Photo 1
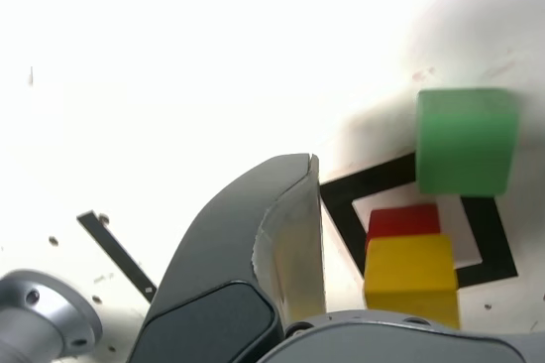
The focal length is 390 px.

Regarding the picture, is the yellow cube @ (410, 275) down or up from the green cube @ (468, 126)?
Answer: down
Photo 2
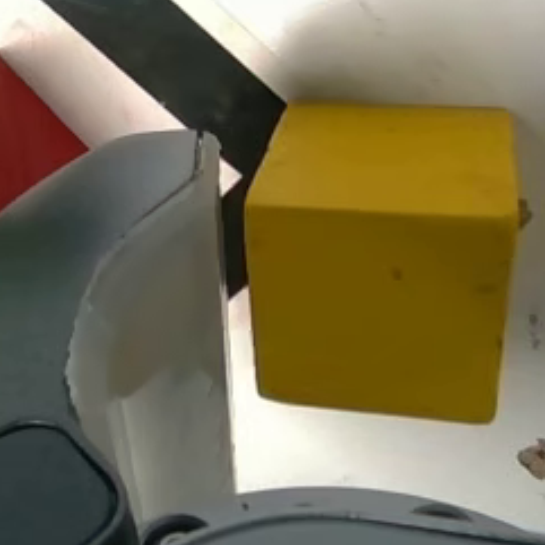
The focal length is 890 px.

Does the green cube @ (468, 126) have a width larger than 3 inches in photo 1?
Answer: no
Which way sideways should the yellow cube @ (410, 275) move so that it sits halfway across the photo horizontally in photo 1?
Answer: left
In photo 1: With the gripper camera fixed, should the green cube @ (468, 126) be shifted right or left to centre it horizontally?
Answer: left
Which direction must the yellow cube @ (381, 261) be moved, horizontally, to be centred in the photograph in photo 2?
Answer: left
